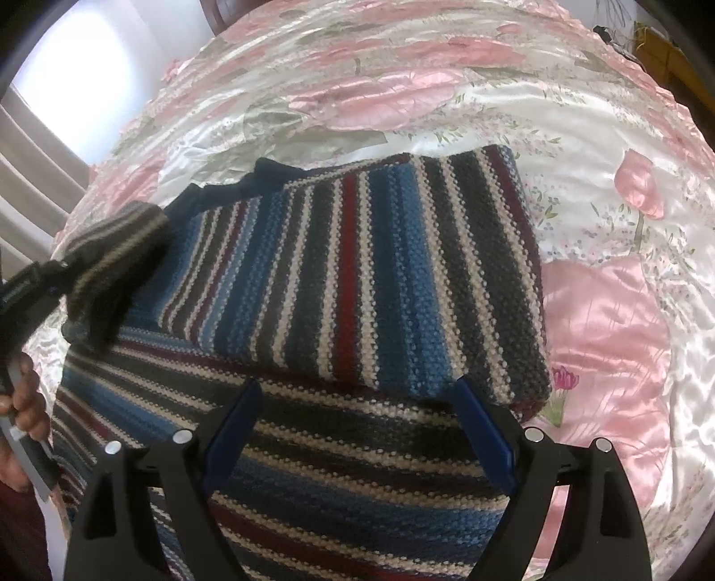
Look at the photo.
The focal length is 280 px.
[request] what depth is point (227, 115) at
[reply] Approx. 29.6 cm.
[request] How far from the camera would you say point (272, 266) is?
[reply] Approx. 18.9 cm.
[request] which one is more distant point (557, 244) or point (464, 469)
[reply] Point (557, 244).
